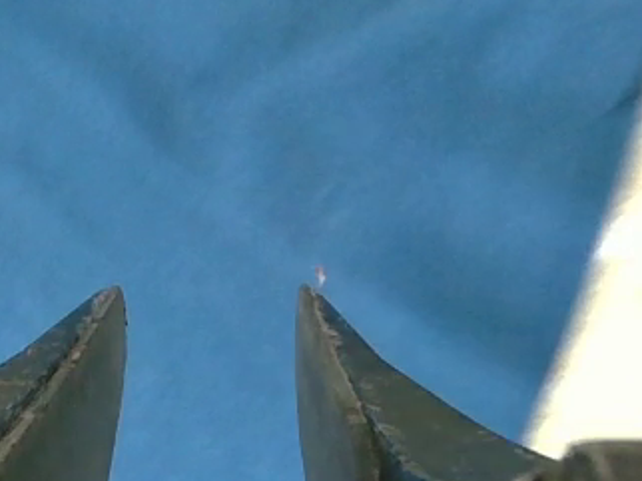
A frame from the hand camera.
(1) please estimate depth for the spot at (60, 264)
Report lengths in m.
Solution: 0.263 meters
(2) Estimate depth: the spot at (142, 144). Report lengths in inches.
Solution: 9.3 inches
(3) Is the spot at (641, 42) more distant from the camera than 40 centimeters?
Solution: no
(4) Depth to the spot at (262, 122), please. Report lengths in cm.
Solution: 22.2 centimeters
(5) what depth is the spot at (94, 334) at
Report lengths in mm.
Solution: 116 millimeters
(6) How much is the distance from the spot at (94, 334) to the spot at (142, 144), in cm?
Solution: 12.9 centimeters
